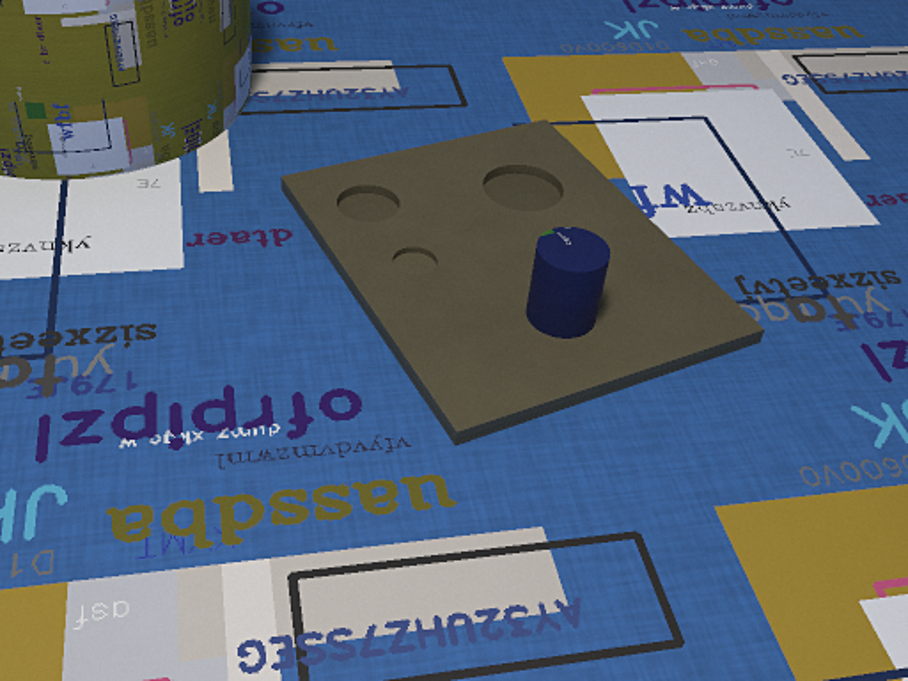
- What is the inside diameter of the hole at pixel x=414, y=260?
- About 2.0 centimetres.
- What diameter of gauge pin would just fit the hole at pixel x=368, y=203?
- About 3.0 centimetres.
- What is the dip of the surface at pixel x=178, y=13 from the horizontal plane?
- About 90 deg.
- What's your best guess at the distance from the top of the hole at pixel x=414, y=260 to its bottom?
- About 0.3 centimetres.
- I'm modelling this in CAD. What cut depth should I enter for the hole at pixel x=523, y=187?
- About 0.5 centimetres.
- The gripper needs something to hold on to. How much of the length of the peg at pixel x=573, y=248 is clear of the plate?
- About 3.6 centimetres.
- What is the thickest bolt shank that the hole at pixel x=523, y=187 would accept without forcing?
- About 4.0 centimetres.
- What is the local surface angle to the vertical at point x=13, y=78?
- About 1 deg.
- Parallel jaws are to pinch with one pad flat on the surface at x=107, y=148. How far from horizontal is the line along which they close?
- About 3 deg.
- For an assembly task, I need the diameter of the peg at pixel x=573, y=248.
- About 3.0 centimetres.
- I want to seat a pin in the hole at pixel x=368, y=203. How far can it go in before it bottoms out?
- About 0.5 centimetres.
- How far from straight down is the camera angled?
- About 48 deg.
